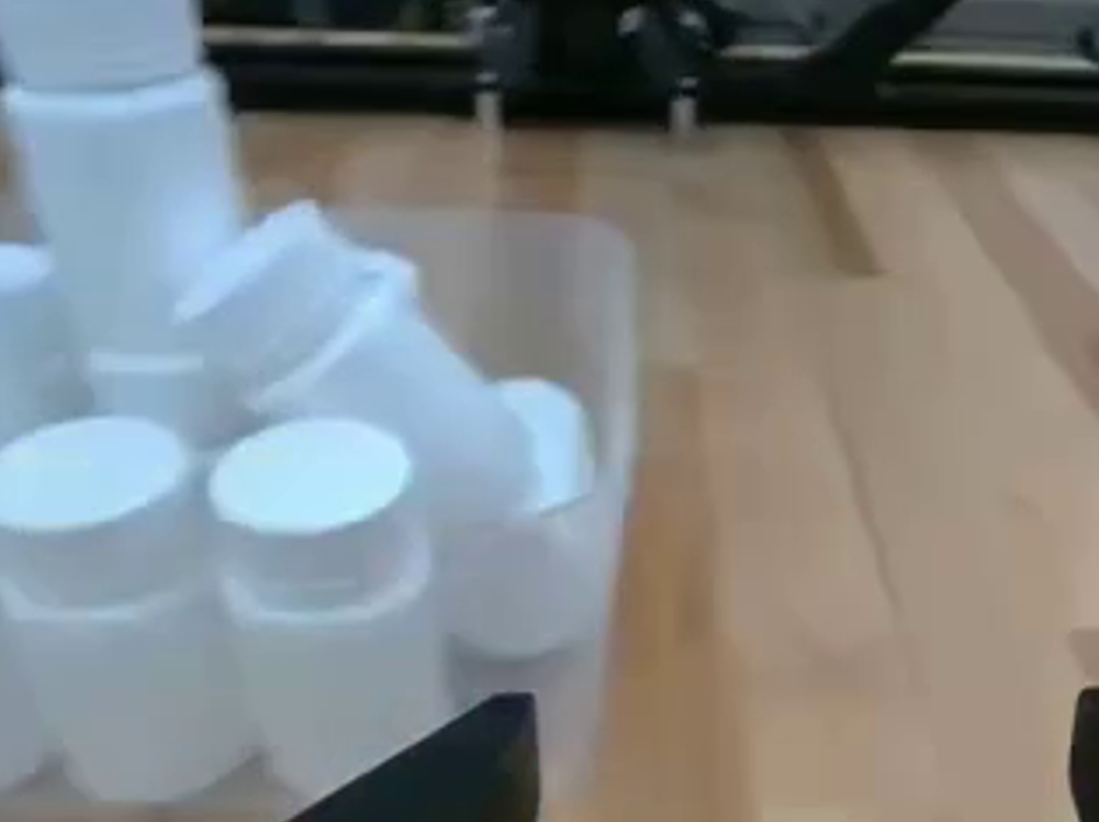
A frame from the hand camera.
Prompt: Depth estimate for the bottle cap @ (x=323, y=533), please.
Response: Somewhere near 7.6 inches.

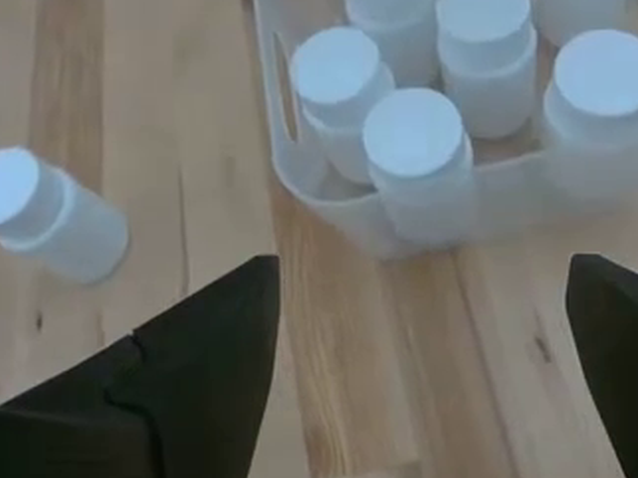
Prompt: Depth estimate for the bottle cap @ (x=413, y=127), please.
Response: Somewhere near 9.0 inches.

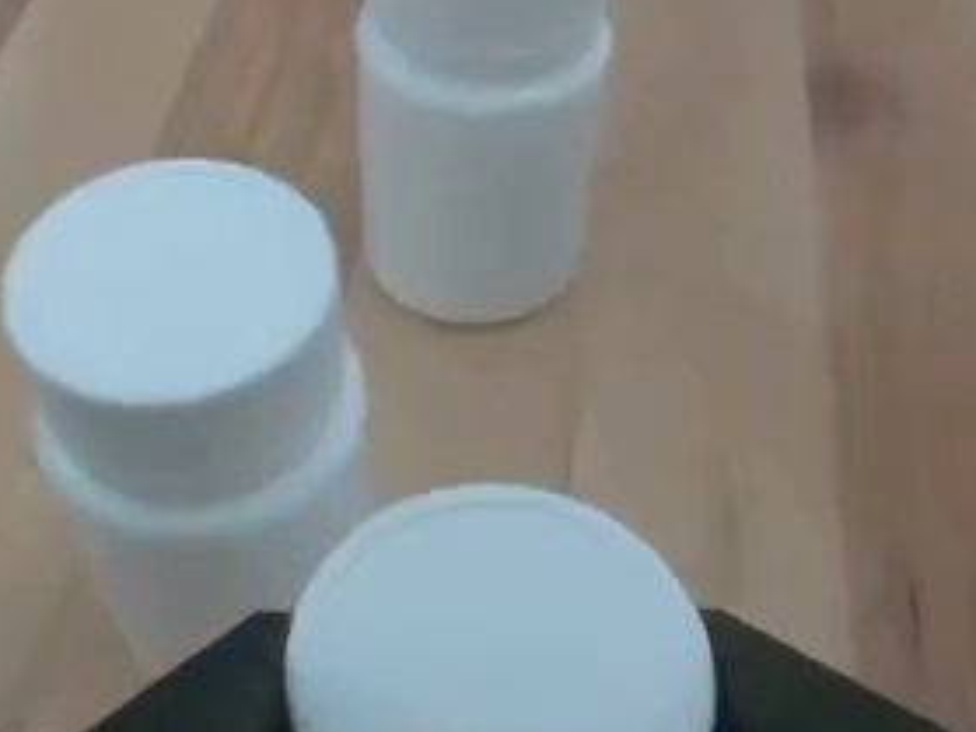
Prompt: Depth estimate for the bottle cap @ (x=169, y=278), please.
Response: Somewhere near 4.7 inches.

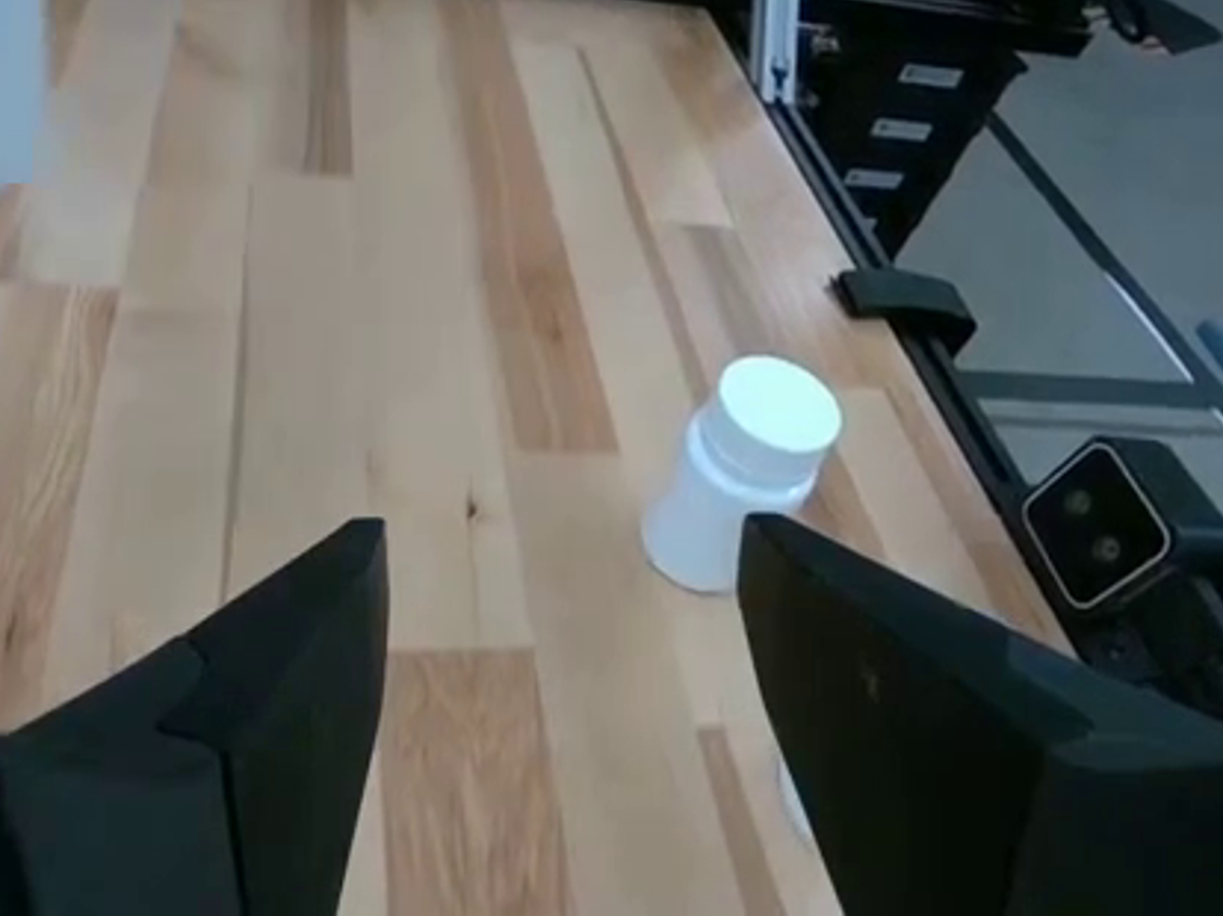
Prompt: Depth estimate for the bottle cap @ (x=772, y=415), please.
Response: Somewhere near 10.3 inches.

